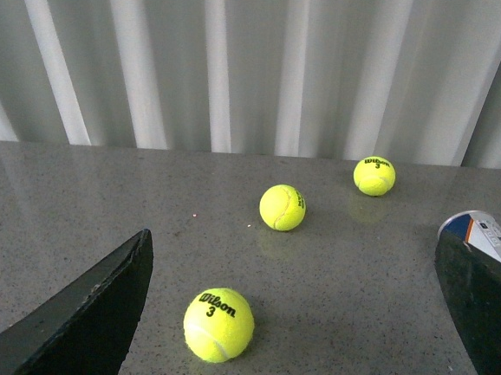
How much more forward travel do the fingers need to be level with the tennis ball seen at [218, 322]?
~12.6 cm
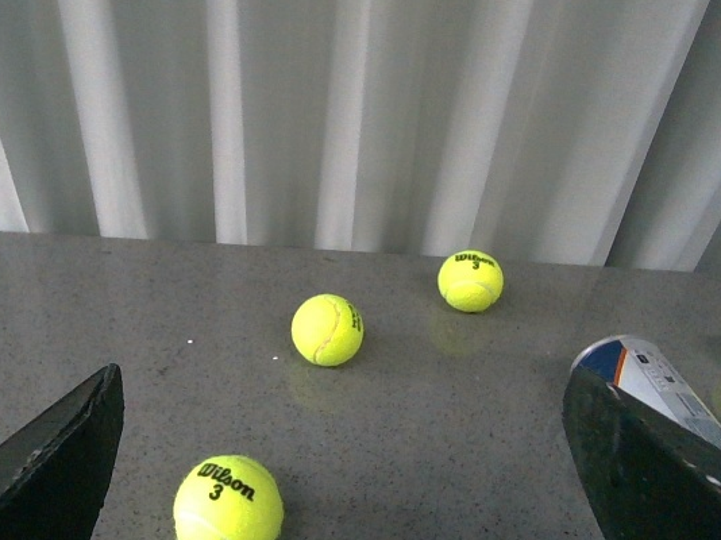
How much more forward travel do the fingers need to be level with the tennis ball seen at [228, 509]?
~12.6 cm
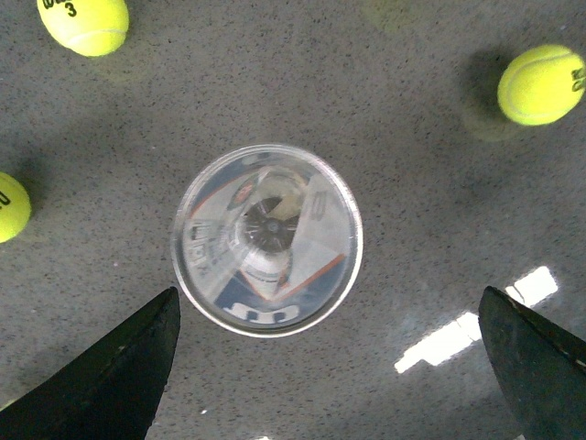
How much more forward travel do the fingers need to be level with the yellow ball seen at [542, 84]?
~24.3 cm
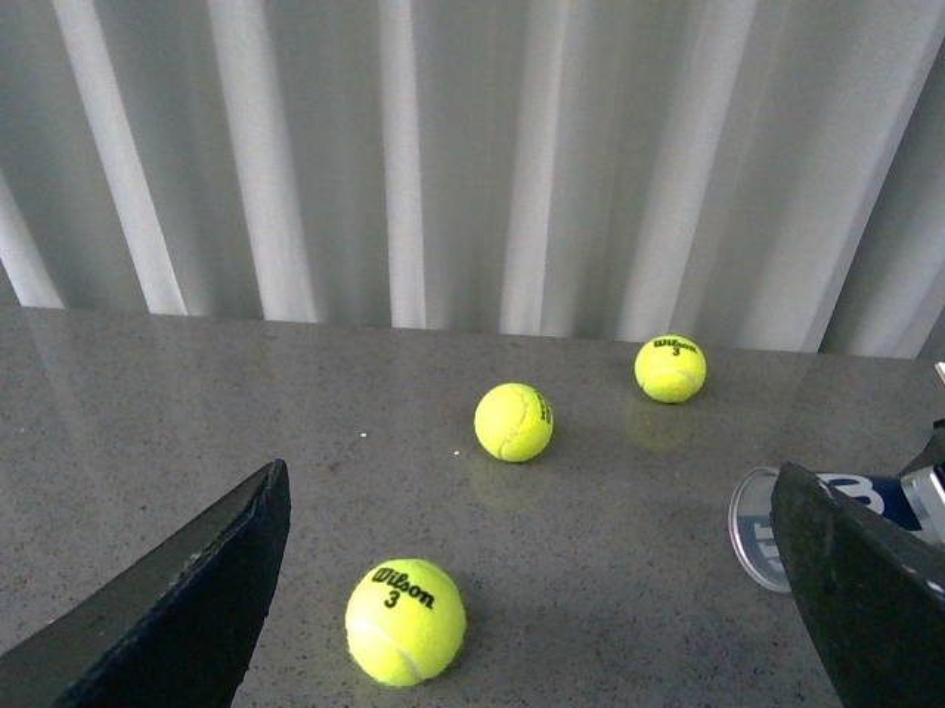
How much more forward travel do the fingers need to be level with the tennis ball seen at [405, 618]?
~12.6 cm
